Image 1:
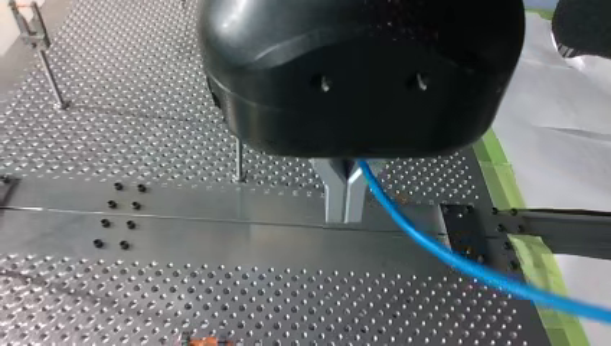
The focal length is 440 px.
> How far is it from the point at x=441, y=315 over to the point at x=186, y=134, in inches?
17.3 in.
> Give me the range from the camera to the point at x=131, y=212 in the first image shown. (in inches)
22.2 in.
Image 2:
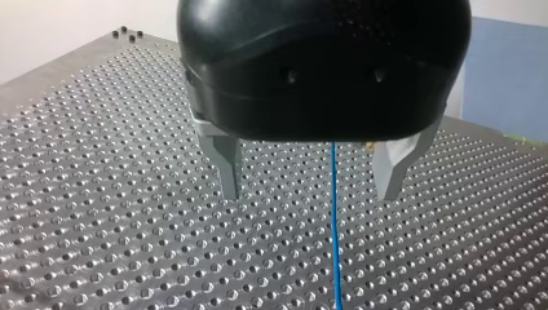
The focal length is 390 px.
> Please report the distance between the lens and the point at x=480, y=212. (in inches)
18.6 in.
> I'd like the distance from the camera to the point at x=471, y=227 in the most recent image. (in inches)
17.5 in.
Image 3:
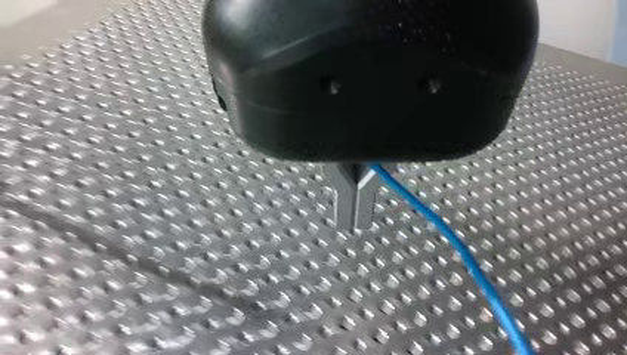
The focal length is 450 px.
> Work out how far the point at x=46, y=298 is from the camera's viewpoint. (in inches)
9.4 in.
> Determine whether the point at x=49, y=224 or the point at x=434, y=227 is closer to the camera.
The point at x=49, y=224.
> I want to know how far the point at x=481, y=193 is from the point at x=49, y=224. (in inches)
12.2 in.
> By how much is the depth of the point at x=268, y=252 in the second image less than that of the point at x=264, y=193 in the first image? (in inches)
10.3 in.
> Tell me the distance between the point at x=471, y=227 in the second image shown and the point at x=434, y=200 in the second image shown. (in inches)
2.0 in.
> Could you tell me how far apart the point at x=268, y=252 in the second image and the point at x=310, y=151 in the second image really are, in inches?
7.5 in.
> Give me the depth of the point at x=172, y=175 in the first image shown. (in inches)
24.1 in.
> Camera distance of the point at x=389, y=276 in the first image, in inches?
21.7 in.
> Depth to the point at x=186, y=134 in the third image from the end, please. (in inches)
26.3 in.
